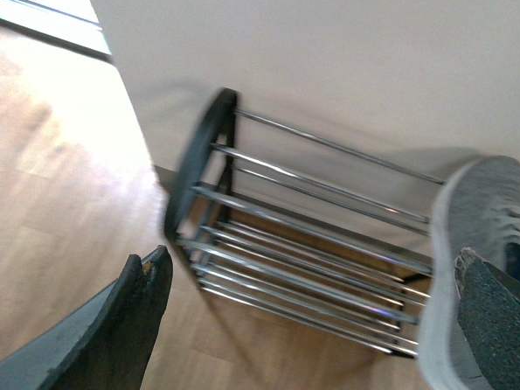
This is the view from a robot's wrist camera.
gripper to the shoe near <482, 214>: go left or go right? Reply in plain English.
Looks like right.

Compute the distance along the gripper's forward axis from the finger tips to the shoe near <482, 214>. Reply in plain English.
7.6 in or so.

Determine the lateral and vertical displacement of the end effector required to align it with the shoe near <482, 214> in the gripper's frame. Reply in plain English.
The gripper should go 7.3 in to the right and 4.7 in down.

